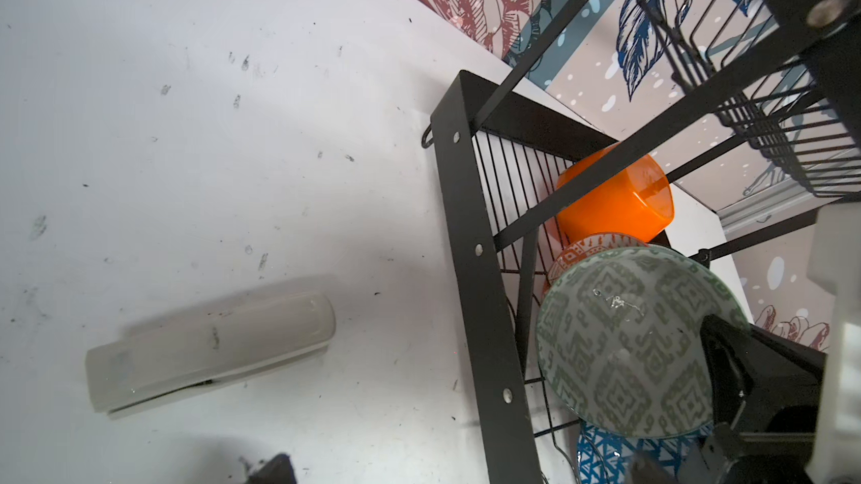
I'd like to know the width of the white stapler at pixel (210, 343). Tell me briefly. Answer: Best guess: 0.028m.
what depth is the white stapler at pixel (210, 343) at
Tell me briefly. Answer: It's roughly 0.158m from the lens.
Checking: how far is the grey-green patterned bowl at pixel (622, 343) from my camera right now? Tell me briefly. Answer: Somewhere near 0.256m.
